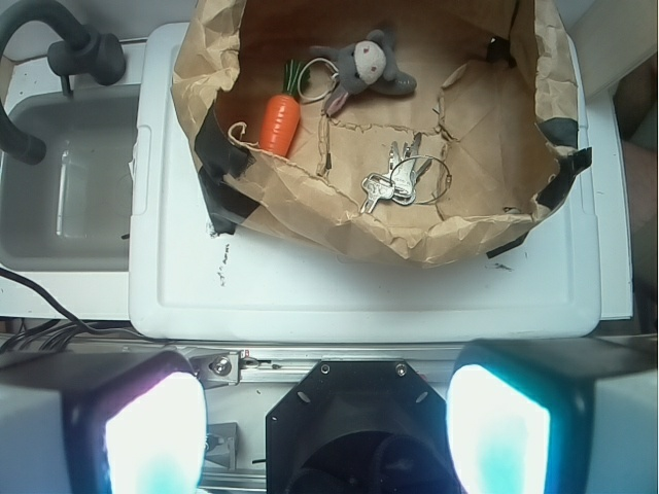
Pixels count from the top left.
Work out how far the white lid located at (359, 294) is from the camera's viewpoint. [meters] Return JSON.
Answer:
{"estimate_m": 0.283}
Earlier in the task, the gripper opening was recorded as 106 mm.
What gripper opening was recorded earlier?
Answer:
106 mm
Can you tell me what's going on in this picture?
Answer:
A gripper camera looks down at an open brown paper container holding a toy carrot, a small grey plush animal and a bunch of keys, on a white plastic surface beside a grey sink.
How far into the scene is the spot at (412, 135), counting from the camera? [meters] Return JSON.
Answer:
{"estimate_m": 0.298}
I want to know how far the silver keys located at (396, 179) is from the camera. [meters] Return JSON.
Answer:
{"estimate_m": 0.292}
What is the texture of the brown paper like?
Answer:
Wrinkled and creased
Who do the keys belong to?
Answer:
The photo can't show who owns the keys.
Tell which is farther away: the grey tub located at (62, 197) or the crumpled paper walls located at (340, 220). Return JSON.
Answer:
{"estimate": "grey tub"}
